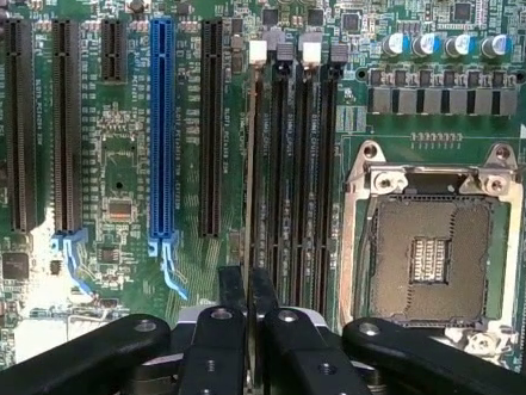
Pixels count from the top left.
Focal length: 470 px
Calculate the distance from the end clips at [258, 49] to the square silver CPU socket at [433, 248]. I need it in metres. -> I'd say 0.115 m.
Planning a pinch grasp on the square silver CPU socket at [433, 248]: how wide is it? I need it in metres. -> It's about 0.075 m across.
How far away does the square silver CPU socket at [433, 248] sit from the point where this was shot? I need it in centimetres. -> Approximately 20.2 cm.
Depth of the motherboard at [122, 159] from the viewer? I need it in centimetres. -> Depth: 20.2 cm.
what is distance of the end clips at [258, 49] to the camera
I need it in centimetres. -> About 18.0 cm.
